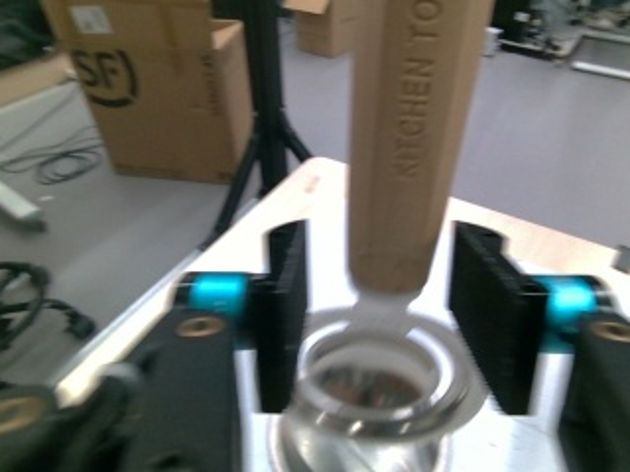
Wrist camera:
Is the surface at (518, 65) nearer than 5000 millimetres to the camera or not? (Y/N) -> Y
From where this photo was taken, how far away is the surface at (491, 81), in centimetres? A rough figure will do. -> Depth: 247 centimetres.
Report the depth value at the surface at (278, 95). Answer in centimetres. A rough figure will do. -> Maybe 139 centimetres.
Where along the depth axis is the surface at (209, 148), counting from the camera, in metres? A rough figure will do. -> 1.59 metres.
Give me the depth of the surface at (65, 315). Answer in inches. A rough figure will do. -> Close to 46 inches.
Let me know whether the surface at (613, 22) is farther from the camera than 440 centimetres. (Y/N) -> N
